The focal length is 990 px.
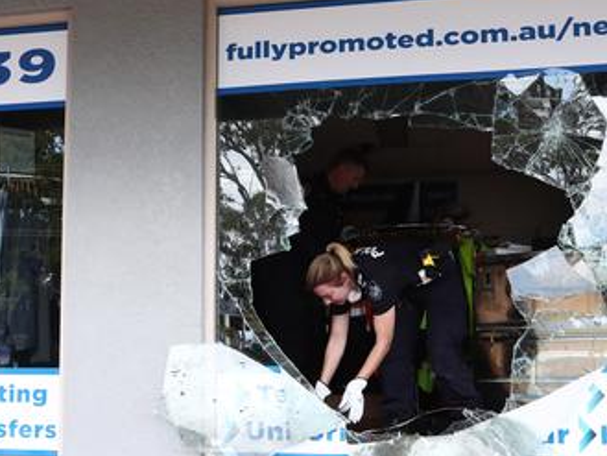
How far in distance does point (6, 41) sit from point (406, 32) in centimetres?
211

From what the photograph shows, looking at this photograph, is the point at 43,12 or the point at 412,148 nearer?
the point at 43,12

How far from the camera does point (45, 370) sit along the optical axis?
4.99 m

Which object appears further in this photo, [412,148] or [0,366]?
[412,148]

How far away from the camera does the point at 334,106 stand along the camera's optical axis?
16.4 feet

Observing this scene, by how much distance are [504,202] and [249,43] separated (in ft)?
8.70

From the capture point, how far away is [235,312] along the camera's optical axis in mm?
4878

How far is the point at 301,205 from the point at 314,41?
85 cm

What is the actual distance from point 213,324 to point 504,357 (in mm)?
1746

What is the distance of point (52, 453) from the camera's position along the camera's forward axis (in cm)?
493

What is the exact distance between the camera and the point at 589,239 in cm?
477

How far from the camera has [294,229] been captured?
514 centimetres

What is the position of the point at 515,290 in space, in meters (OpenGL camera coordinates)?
(1.08, -0.32, -5.12)

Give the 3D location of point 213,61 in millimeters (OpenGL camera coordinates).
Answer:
(-450, 825, -4913)

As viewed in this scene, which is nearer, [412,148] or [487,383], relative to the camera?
[487,383]

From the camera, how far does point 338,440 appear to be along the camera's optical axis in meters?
4.69

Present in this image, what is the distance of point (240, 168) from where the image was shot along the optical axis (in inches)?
198

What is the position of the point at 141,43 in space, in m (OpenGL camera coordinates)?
(-0.81, 0.92, -4.92)

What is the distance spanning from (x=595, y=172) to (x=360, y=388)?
1.58 m

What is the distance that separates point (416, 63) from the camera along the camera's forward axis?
191 inches

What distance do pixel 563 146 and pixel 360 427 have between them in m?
1.74
